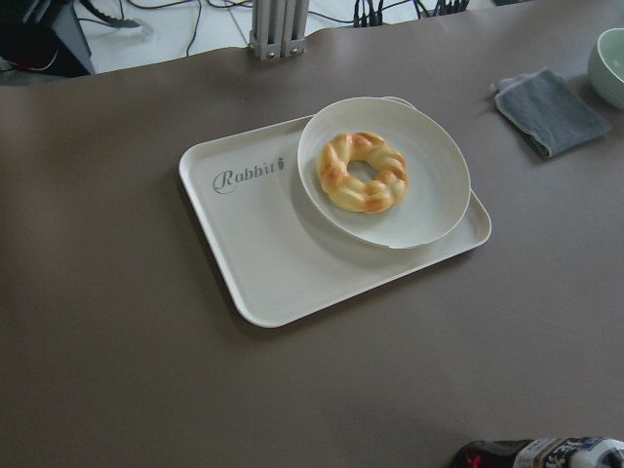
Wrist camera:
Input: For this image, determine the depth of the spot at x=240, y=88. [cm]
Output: 57.3 cm.
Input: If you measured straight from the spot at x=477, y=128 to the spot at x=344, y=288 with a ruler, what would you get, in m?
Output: 0.306 m.
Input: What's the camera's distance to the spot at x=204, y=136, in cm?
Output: 53.0 cm.
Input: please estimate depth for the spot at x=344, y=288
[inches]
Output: 18.1 in.
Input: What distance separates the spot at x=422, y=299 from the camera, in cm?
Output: 47.1 cm.
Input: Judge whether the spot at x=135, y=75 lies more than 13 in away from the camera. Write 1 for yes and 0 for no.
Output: 1
